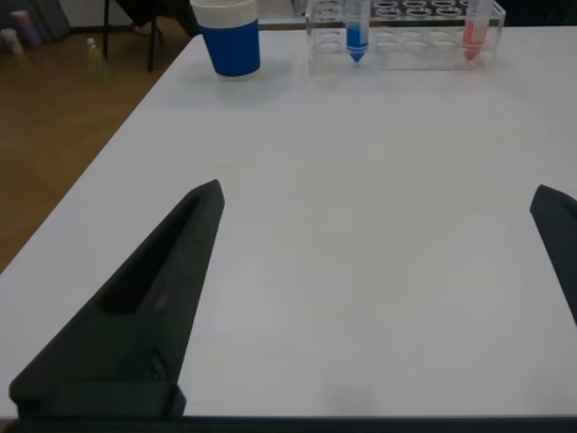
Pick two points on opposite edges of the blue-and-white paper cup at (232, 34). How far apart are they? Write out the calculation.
Actual span ≈ 6.2 cm
Opposite edges: (204, 36), (258, 34)
Span in pixels = √((258 - 204)² + (36 - 34)²) = 54 px
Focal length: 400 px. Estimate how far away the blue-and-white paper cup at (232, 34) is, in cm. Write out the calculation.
Distance from the camera = focal length × actual span / span in pixels = 400 × 6.2 / 54 = 45.9 cm
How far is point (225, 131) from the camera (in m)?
0.414
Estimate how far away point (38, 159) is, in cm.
163.1
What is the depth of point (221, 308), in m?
0.257
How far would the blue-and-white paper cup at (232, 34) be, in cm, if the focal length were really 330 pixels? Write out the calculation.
Distance from the camera = focal length × actual span / span in pixels = 330 × 6.2 / 54 = 37.9 cm
